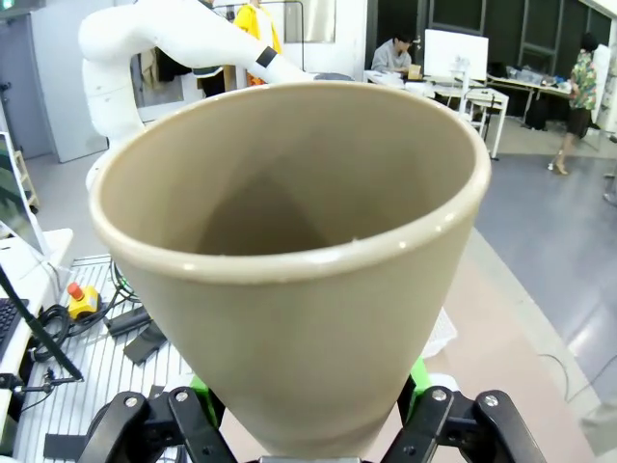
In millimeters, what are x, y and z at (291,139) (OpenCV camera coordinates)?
(-6, -34, 110)

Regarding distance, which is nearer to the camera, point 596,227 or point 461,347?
point 461,347

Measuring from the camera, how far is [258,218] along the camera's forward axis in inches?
4.82

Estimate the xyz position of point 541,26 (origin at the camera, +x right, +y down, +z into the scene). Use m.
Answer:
(3.437, -3.212, 3.649)

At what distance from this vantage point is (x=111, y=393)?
25.20 inches

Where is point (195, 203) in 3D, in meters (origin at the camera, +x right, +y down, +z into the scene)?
(-0.036, -0.012, 0.105)

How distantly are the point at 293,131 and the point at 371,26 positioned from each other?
4.419 metres

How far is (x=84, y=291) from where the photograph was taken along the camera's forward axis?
2.574 feet

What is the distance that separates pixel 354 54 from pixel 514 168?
2282 mm

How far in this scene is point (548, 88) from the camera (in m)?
3.759

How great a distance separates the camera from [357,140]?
4.18 inches

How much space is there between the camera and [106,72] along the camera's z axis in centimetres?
55.7

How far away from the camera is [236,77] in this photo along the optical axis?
3626 mm

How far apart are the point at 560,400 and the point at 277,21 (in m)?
4.134

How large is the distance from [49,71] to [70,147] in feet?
3.297

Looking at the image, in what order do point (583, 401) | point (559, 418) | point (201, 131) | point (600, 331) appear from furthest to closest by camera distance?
point (600, 331) > point (583, 401) > point (559, 418) > point (201, 131)

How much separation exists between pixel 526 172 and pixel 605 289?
5.516 feet

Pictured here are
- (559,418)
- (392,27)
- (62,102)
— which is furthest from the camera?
(392,27)

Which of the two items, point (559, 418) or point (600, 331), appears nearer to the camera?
point (559, 418)

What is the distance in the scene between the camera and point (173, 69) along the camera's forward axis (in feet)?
10.676

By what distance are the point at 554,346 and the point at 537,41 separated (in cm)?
473.0

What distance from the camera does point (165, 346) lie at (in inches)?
29.48
